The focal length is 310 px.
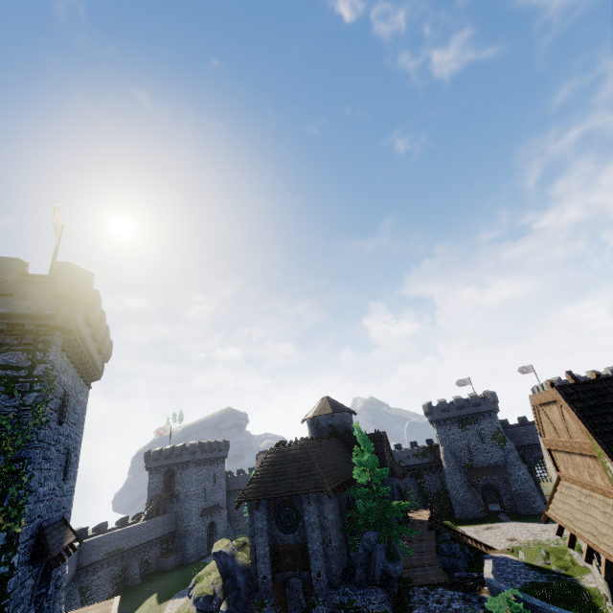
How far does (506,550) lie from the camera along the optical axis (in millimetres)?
31797

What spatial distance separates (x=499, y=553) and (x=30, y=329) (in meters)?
38.8

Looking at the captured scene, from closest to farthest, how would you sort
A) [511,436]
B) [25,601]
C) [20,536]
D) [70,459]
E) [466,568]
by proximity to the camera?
[20,536], [25,601], [70,459], [466,568], [511,436]

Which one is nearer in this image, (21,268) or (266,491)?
(21,268)

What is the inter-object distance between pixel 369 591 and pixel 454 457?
3866cm

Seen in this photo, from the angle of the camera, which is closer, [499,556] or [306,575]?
[306,575]

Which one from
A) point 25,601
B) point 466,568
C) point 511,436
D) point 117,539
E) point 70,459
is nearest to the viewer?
point 25,601

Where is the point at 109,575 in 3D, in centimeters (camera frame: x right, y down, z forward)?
(-2563, 3498, 3991)

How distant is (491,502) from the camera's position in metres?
52.6

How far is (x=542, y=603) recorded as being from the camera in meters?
13.9

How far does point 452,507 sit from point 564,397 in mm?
53064

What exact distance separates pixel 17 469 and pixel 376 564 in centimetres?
1894

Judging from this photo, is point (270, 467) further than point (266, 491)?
Yes

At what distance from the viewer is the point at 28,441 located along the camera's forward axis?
1245 centimetres

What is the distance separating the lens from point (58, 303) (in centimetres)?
1462

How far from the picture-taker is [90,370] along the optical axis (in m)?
20.1

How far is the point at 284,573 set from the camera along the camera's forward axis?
20.0 m

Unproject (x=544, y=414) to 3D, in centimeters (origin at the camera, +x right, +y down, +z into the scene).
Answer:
(905, 410, 1166)

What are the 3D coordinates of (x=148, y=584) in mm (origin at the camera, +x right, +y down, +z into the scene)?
(-20836, 36795, 40531)

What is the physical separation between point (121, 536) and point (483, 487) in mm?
53723

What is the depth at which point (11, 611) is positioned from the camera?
11.0 meters

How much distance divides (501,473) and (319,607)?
41041 millimetres

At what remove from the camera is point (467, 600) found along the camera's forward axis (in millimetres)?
16391
